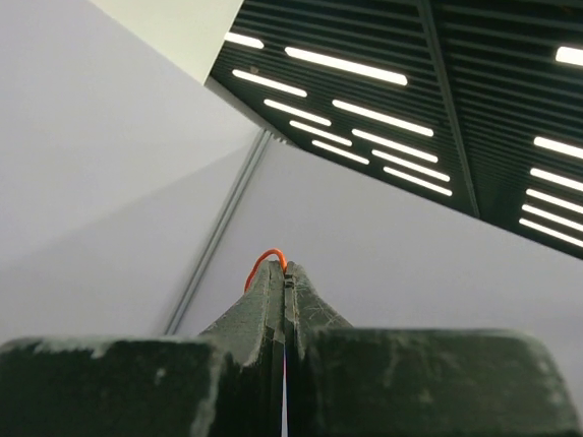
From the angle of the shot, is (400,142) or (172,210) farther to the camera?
(400,142)

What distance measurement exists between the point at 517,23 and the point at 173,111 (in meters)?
2.12

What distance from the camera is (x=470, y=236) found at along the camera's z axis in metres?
0.85

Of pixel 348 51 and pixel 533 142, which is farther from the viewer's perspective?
pixel 348 51

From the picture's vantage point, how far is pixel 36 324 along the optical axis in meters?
0.82

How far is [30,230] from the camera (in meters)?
0.73

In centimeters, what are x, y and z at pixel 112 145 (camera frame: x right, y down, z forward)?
(-35.5, -14.4, 79.0)

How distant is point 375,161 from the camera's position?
4403 mm

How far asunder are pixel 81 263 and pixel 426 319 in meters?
0.75

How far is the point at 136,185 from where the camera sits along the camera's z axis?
875mm

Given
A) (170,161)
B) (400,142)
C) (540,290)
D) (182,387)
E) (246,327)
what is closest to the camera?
(182,387)

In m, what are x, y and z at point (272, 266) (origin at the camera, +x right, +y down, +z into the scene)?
(-0.007, 0.016, 0.135)

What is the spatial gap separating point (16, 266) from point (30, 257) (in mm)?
27

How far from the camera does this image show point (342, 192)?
3.324 feet

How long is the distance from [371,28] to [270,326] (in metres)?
3.04

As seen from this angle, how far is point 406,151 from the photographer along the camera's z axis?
3.87 metres

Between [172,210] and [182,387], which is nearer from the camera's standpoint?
[182,387]

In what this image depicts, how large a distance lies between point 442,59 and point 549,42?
0.66 meters

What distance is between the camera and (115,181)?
32.66 inches

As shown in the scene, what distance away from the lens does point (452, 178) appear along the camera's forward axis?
3938 millimetres

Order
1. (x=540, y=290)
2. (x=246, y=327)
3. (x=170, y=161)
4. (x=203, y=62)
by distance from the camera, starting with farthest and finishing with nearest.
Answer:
(x=203, y=62), (x=170, y=161), (x=540, y=290), (x=246, y=327)

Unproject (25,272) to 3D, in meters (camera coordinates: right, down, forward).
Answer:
(-0.511, 0.105, 0.760)

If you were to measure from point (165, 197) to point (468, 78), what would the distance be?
241.2 centimetres
